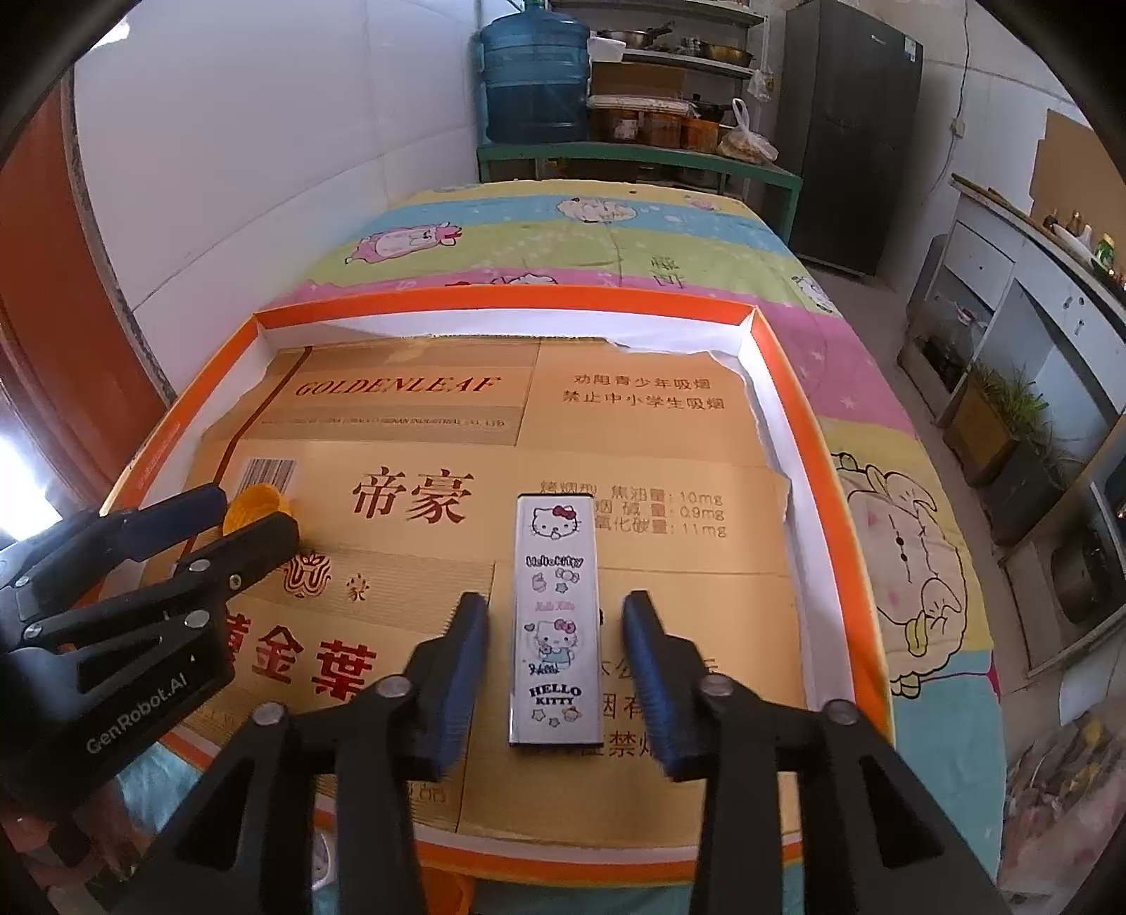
Do you know how wide the long white printed box at (557, 665) is?
2.4 centimetres.

From the camera, how far is the long white printed box at (557, 665)?
11.1 centimetres.

